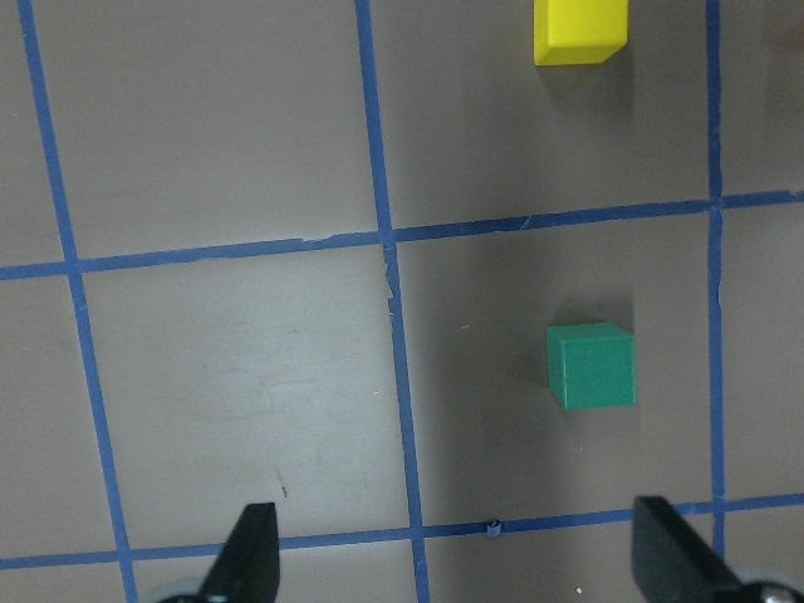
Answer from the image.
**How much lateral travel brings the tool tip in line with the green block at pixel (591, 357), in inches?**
4.4 in to the right

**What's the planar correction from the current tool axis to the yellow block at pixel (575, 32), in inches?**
3.6 in to the right, 8.0 in up

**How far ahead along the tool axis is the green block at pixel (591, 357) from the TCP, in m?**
0.236 m

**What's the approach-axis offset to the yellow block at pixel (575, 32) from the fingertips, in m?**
0.228 m

